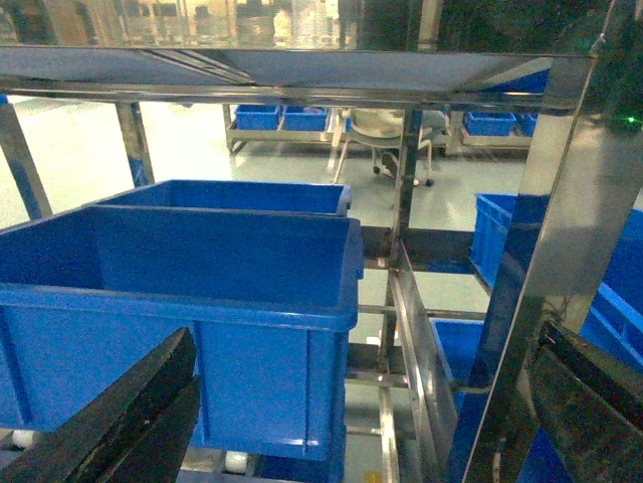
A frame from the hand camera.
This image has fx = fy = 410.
Query: Has the shelf at (557, 231) got more than 46 centimetres of space between it and the camera?
Result: No
Query: Of the spot at (594, 166) and the spot at (207, 405), which sits deeper in the scene? Answer in a sentence.
Result: The spot at (207, 405) is deeper.
Query: What's the range from the camera to the spot at (588, 191)? Tell me briefly.
Result: Looks like 18.1 centimetres.
Query: Estimate the real-world distance between the shelf at (557, 231) and the spot at (61, 393). Tell me briefly.
Result: 45.8 centimetres
Query: The spot at (490, 314) and the spot at (124, 398): which of them is farther from the lens? Answer in a sentence.
Result: The spot at (490, 314) is deeper.
Query: whether the spot at (495, 247) is farther from the viewer than the spot at (61, 393)
Result: Yes
